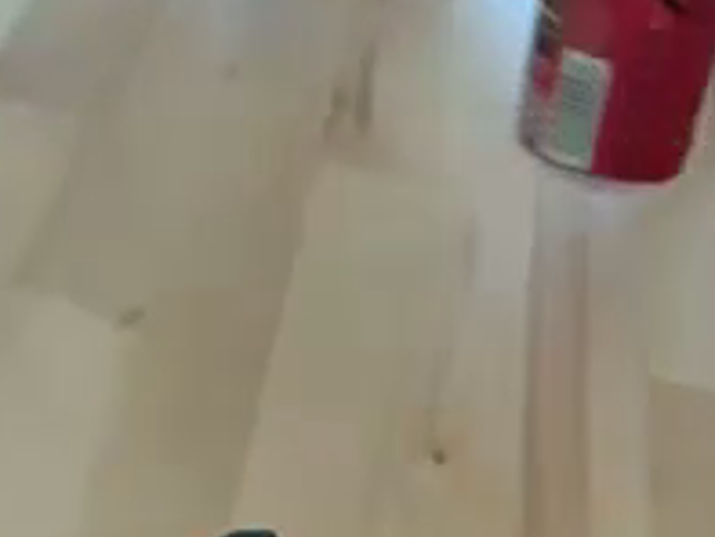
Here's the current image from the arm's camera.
<question>How much distance lies between the spot at <488, 408> and the table near <462, 364>, point to point in mm? A rough figure will do.</question>
<answer>21mm.</answer>
<question>Estimate the camera's range to the table near <462, 364>. Answer in mm. A rough figure will do.</question>
<answer>441mm.</answer>
<question>distance from camera to the spot at <9, 513> in mm? A rough figure will do.</question>
<answer>378mm.</answer>
<question>Checking: how far is the spot at <673, 448> from my camera right now in mm? A rough figure will do.</question>
<answer>426mm.</answer>
<question>What's the camera's distance to the spot at <568, 364> in mm? A rough figure will do.</question>
<answer>448mm.</answer>
<question>Distance from the spot at <568, 364> to the spot at <19, 324> in mm? A rough figure will do.</question>
<answer>198mm.</answer>
